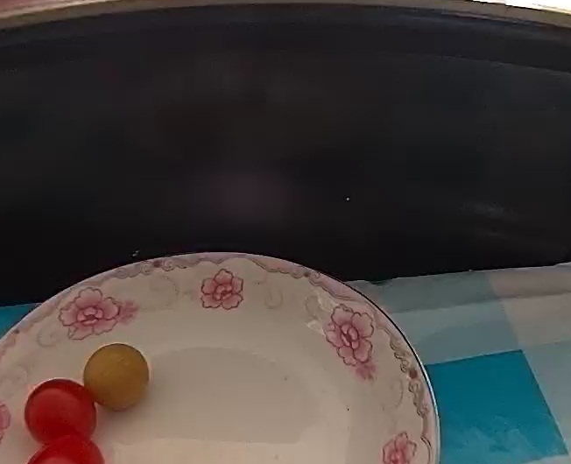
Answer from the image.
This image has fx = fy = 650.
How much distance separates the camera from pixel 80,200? Roughly 29.0 cm.
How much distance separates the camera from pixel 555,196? Roughly 29.0 cm.
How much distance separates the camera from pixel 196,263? Roughly 28.5 cm.
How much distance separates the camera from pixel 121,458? Roughly 23.3 cm.
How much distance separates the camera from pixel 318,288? Roughly 26.7 cm.
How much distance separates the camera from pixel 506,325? Roughly 28.6 cm.
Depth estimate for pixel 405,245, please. It's 30.8 cm away.
